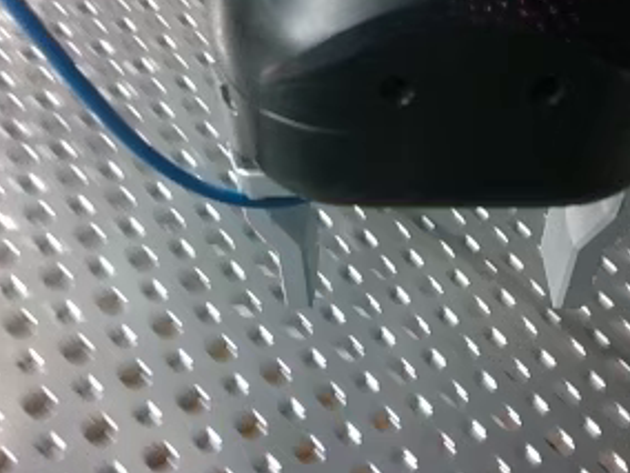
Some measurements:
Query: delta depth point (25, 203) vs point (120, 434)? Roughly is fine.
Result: ~47 mm
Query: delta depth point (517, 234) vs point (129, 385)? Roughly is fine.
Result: ~68 mm
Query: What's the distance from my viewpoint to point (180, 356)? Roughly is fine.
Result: ~225 mm
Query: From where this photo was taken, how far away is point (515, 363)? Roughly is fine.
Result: ~243 mm
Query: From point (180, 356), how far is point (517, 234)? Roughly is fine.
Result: ~150 mm
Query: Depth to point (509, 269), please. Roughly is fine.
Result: ~270 mm
